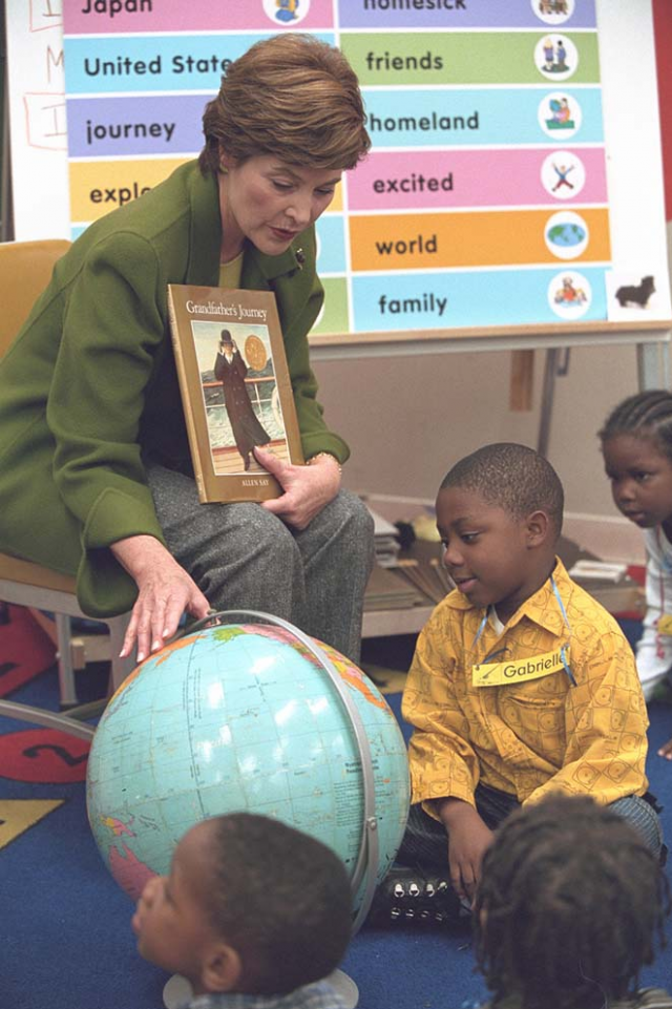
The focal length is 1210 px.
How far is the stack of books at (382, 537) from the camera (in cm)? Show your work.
Endpoints: (375, 512), (383, 566)
True span ≈ 16.5 cm
Span in pixels = √((383 - 375)² + (566 - 512)²) = 55 px
Depth = focal length · true span / span in pixels = 1210 · 16.5 / 55 = 363.0 cm
